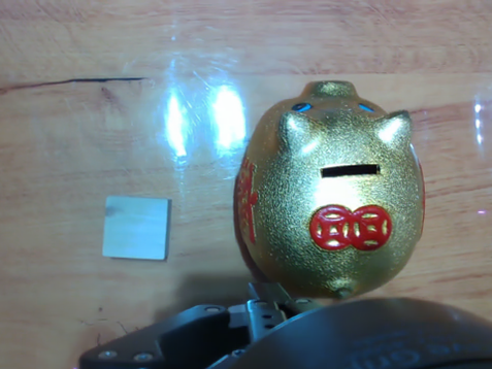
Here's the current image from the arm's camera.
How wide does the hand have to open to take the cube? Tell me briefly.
Looks like 5.2 cm.
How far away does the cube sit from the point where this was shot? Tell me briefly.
37.5 cm or so.
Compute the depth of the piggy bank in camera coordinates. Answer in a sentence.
It's about 29.8 cm away.
